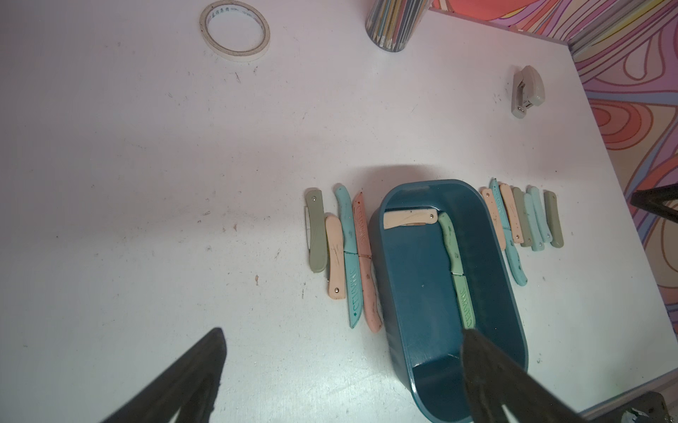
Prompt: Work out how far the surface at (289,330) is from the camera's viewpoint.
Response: About 27.0 centimetres.

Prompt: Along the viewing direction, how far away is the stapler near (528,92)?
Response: About 45.9 centimetres.

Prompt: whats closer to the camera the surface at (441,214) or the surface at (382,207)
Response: The surface at (382,207).

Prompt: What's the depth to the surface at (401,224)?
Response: About 33.2 centimetres.

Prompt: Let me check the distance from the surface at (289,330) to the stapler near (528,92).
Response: About 57.7 centimetres.

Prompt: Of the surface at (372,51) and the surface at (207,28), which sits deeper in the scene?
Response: The surface at (372,51).

